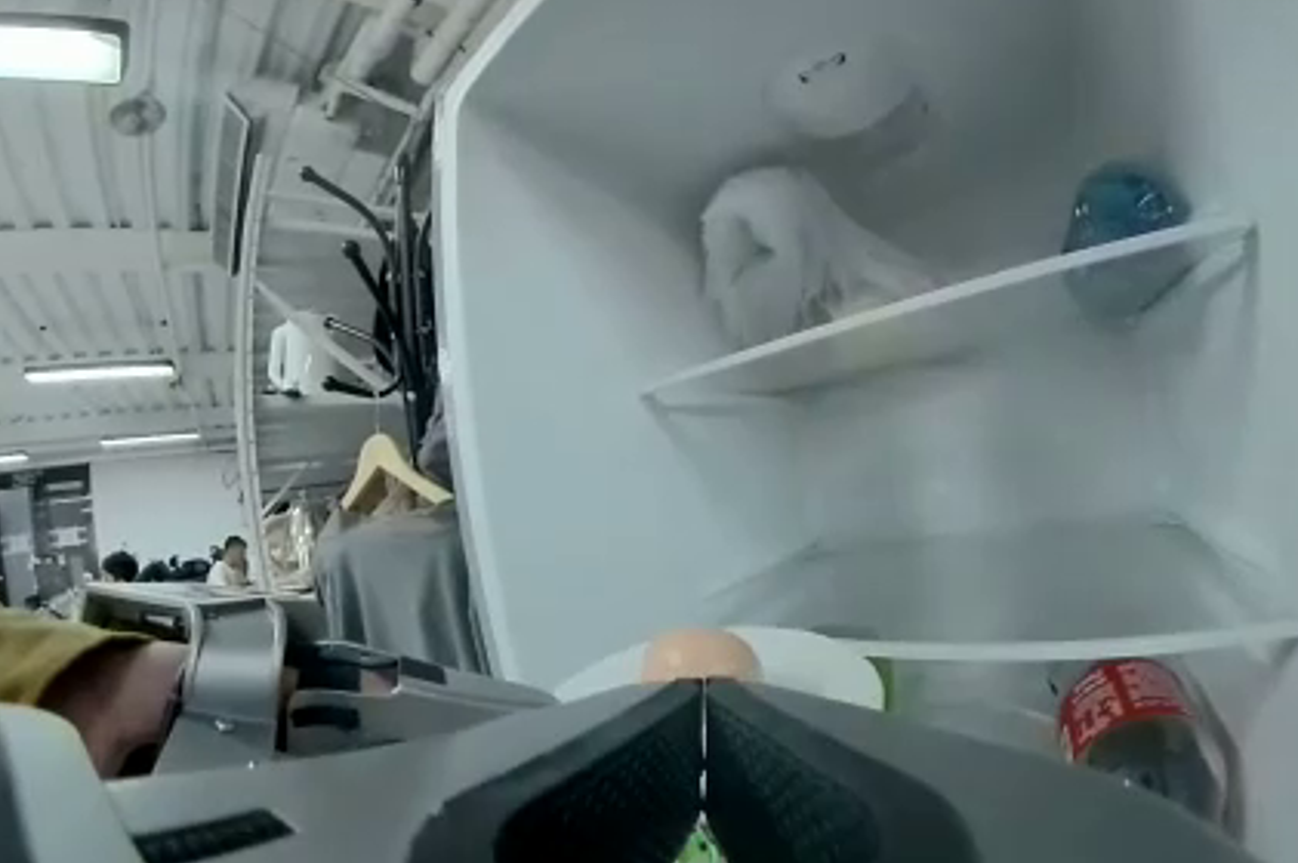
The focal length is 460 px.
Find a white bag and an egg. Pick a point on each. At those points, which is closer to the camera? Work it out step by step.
White bag: at (787, 263), depth ≈ 39.4 cm
Egg: at (692, 651), depth ≈ 19.1 cm
Compare the depths: 19.1 < 39.4
Closer to the camera: egg
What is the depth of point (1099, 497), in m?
0.400
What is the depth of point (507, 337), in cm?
28.7
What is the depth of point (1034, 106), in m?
0.304
